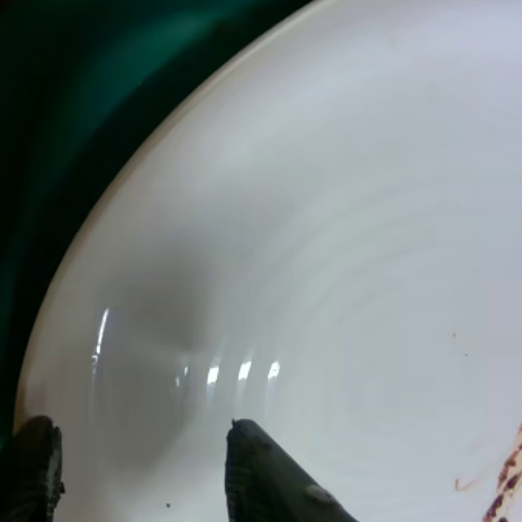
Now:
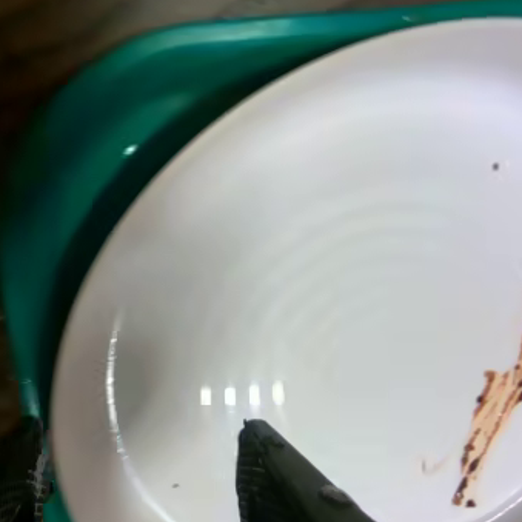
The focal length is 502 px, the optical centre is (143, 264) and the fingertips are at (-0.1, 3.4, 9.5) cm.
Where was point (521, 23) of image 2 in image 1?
out of view
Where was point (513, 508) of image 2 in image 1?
out of view
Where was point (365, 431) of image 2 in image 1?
[394, 446]
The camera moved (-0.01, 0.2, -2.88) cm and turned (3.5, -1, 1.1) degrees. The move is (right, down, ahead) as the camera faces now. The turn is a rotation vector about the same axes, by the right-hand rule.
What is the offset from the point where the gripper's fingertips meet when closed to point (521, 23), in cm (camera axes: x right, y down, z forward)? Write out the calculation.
Same point in image 1: out of view, so can't triangulate
Depth ≈ 11.3 cm
Right of the camera = (x - centre x) * depth / focal length = (521 - 143) * 11.3 / 502 = 8.5 cm
Down from the camera = (y - centre y) * depth / focal length = (23 - 264) * 11.3 / 502 = -5.4 cm
From the fingertips = (right, down, depth) - fingertips = (8.5, -5.4, 11.3) - (-0.1, 3.4, 9.5) = (8.6, -8.8, 1.8) cm
Between the fingers? no
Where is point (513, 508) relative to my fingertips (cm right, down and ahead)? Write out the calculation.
Same point in image 1: out of view, so can't triangulate
Depth ≈ 17.4 cm
Right of the camera ≈ 13.0 cm
Down from the camera ≈ 8.6 cm
From the fingertips = (right, down, depth) - fingertips = (13.0, 8.6, 17.4) - (-0.1, 3.4, 9.5) = (13.1, 5.2, 7.9) cm
Between the fingers? no
